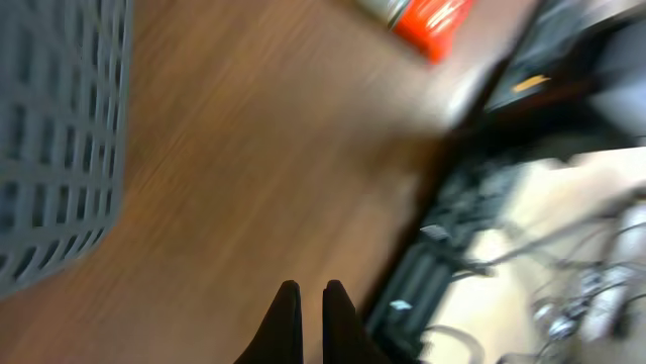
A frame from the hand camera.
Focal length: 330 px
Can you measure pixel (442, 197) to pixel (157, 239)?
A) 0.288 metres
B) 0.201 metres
A)

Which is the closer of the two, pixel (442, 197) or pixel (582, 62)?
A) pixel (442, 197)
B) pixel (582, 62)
B)

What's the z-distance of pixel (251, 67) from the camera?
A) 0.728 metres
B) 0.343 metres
B)

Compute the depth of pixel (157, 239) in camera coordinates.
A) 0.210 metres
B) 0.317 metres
B)

